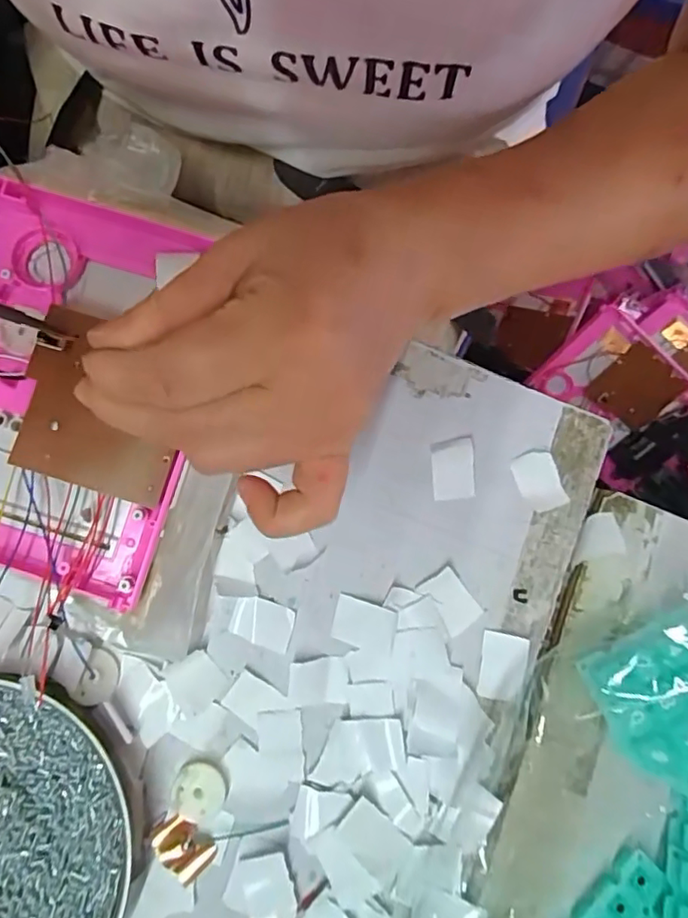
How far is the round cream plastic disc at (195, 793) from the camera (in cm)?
25.7
